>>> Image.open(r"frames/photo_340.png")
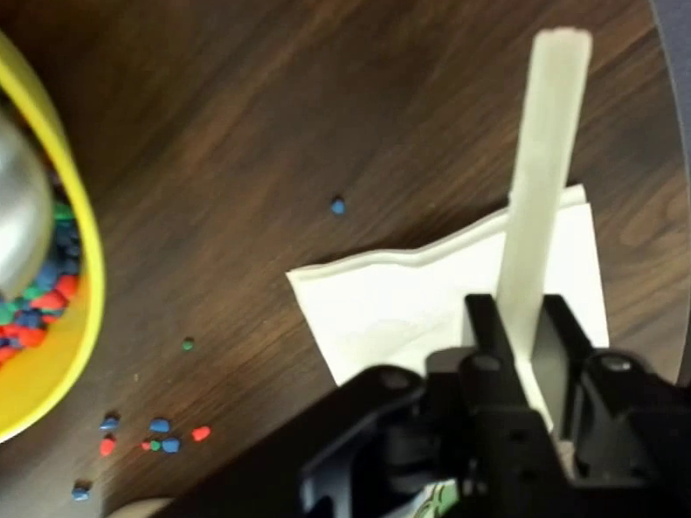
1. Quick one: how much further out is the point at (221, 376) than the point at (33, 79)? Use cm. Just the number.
10.6
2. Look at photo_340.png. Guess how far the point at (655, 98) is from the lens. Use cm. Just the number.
22.0
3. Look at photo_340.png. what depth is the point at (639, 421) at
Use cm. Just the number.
9.7
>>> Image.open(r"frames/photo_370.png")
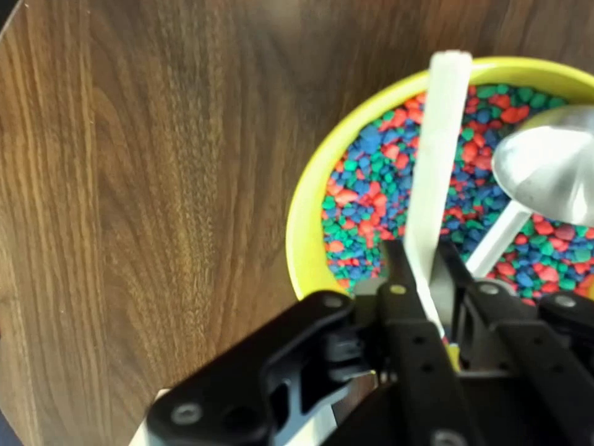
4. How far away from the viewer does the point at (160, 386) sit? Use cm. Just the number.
37.1
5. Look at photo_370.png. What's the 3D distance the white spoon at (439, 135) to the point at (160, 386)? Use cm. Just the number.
32.1
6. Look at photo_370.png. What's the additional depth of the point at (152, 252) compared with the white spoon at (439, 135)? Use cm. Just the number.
18.0
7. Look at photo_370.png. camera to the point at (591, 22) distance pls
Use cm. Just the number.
21.4
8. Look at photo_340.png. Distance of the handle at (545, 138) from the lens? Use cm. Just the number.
13.5
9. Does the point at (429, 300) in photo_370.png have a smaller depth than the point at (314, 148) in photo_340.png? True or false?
true
